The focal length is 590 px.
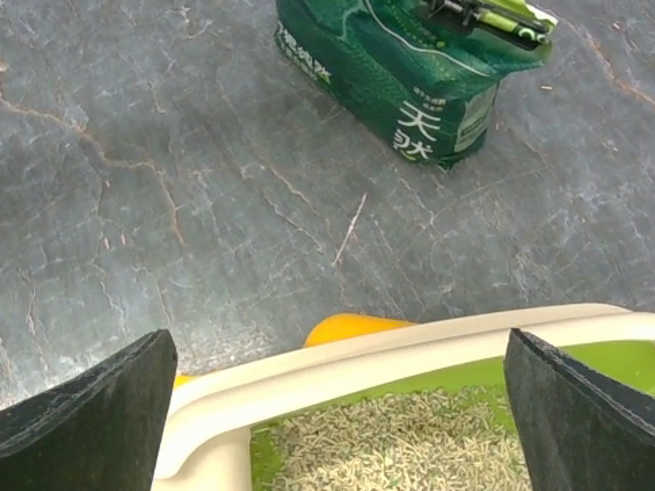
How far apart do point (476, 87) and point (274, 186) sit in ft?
0.587

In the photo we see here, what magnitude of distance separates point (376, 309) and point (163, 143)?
22.4 centimetres

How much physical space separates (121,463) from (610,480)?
88mm

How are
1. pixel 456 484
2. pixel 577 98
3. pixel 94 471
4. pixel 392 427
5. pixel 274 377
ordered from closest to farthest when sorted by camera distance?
pixel 94 471, pixel 274 377, pixel 456 484, pixel 392 427, pixel 577 98

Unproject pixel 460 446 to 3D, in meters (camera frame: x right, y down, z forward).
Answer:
(0.090, 0.137, 0.386)

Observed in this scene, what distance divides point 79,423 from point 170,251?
14.54 inches

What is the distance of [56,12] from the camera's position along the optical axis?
0.543 meters

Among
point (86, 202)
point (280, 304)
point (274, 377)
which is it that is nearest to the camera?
point (274, 377)

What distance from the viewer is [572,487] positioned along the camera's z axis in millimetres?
103

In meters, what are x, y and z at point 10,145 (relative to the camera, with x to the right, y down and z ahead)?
(-0.259, -0.081, 0.488)

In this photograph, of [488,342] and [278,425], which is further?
[278,425]

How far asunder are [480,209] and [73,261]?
12.68 inches

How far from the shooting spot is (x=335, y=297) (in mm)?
444

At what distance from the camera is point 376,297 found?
0.445 m

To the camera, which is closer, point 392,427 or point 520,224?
point 392,427

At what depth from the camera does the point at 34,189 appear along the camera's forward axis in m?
0.473

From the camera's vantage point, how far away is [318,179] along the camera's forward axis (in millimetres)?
483

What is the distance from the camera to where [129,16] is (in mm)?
542

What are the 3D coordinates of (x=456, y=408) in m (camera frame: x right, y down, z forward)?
(0.091, 0.116, 0.405)

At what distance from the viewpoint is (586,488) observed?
0.098m

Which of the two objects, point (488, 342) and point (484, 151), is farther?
point (484, 151)

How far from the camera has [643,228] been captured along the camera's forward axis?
0.474 meters

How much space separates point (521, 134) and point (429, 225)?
123 mm
